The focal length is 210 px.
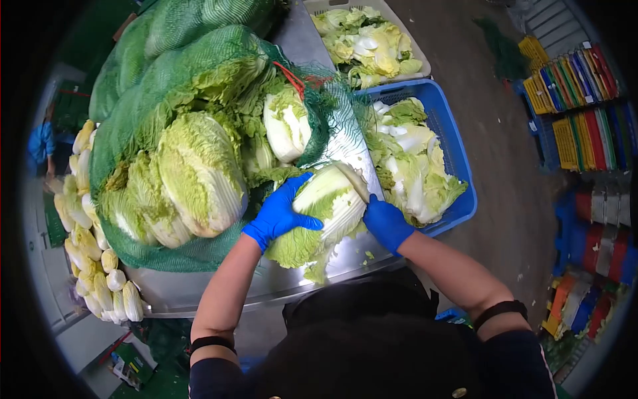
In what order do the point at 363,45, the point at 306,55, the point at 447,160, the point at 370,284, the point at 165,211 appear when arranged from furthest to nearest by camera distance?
the point at 447,160, the point at 363,45, the point at 306,55, the point at 370,284, the point at 165,211

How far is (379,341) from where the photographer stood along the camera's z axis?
0.725 ft

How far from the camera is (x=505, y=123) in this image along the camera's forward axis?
152.9 centimetres

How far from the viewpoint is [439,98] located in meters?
0.71

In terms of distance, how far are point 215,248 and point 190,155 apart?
23.7 centimetres

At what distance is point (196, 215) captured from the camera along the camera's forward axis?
282 mm

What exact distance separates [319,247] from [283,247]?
0.07 meters

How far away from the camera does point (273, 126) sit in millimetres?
378

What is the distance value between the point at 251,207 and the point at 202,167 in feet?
0.60

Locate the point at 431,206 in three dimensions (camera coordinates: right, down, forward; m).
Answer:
(0.389, 0.022, 0.775)

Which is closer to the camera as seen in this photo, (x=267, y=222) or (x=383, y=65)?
(x=267, y=222)

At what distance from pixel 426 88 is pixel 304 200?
78.2 cm

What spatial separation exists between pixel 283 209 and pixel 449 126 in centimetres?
77.1

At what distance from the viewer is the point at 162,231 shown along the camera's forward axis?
0.29 metres

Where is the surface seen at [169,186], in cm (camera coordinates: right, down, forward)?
(-28.3, -2.5, 26.2)

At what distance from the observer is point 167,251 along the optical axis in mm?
309

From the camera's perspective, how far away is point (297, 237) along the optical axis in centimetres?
36.0

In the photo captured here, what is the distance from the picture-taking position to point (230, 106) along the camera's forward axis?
13.02 inches

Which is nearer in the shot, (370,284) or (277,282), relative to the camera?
(370,284)

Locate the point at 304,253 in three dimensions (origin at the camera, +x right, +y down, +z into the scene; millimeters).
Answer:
(-58, 95, 368)

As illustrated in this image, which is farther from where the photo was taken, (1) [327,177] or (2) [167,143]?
(1) [327,177]

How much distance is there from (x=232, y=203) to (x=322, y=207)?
15.6 centimetres

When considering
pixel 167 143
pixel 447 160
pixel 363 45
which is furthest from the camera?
pixel 447 160
